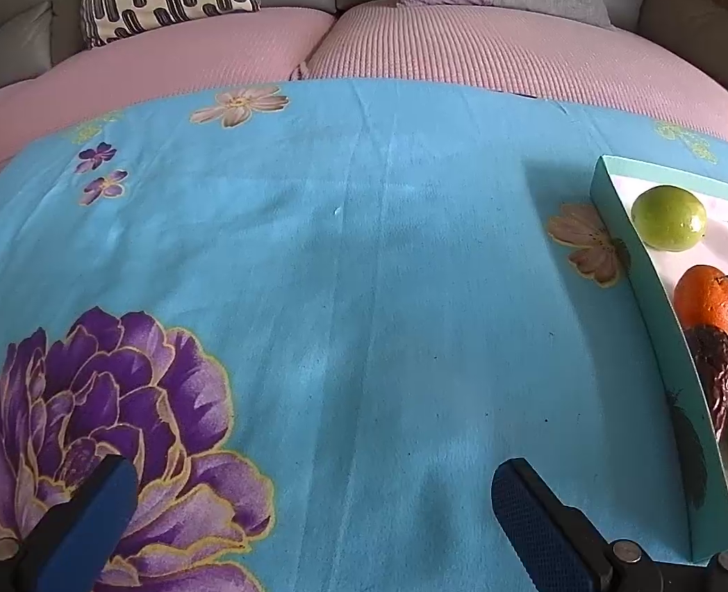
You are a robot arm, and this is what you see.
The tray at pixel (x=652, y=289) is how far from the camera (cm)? 17.5
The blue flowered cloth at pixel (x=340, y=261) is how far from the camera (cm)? 21.8
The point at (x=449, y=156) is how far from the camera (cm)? 28.1
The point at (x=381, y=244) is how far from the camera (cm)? 22.6
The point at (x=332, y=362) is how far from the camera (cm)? 17.7
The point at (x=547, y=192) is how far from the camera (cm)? 25.7
